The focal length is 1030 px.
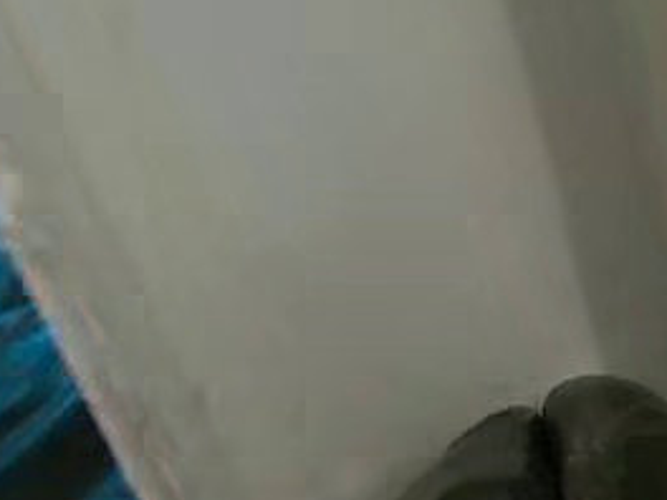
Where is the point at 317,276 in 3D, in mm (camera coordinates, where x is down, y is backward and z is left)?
(3, -96, 1)

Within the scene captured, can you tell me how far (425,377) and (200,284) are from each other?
24mm

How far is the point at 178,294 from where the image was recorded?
92 millimetres

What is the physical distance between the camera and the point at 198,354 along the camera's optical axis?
95 mm

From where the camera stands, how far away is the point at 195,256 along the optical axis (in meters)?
0.092

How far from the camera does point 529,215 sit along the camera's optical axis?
0.096m

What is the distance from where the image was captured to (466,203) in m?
0.095

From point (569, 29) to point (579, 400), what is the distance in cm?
3.5

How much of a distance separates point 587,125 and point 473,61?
0.013m

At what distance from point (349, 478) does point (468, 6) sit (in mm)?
45

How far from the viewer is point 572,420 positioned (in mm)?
79

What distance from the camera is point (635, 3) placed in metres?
0.092

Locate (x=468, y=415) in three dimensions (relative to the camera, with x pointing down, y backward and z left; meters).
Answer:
(0.016, -0.099, -0.013)

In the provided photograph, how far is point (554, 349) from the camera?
0.099m

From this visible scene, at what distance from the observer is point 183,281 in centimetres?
9.2

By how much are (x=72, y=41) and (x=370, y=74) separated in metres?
0.025

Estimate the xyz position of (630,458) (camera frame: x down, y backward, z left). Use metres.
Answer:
(0.015, -0.071, -0.021)
